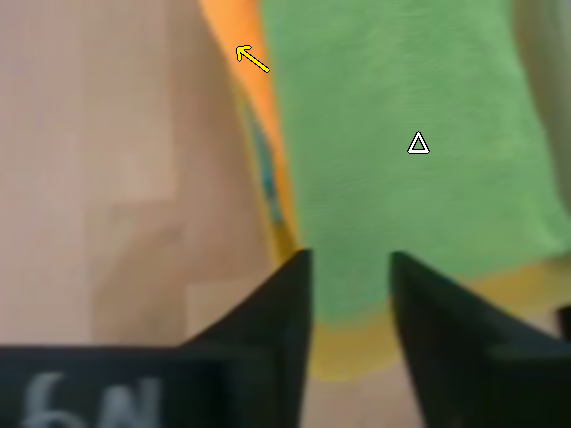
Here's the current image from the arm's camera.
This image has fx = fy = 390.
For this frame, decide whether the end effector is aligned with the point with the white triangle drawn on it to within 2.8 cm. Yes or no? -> No.
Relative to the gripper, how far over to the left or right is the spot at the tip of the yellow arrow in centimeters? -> 3.9 cm to the left.
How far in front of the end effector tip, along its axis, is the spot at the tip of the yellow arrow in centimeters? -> About 8.0 cm.
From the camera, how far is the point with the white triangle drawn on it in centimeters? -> About 16.4 cm.
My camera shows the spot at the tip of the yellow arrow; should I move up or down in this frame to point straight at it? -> Up.
